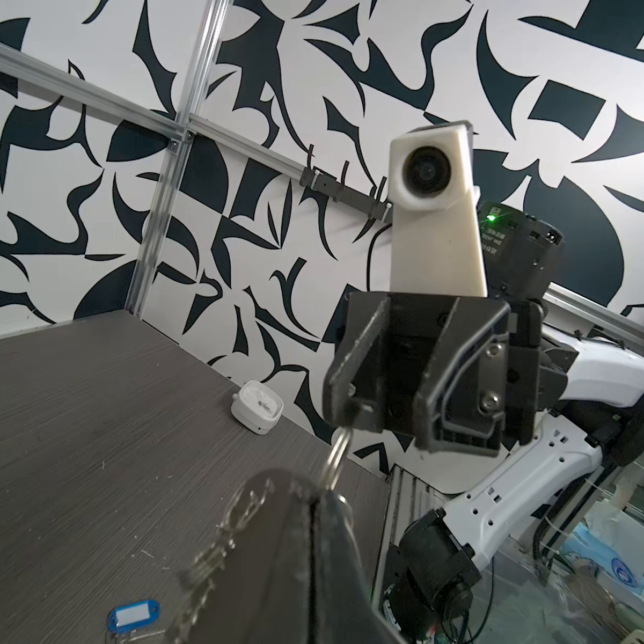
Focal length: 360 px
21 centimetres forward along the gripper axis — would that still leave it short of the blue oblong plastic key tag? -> no
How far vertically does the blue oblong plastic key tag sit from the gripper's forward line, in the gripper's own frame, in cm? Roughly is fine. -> 33 centimetres down
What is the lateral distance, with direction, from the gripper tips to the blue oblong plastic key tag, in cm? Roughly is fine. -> 18 centimetres left
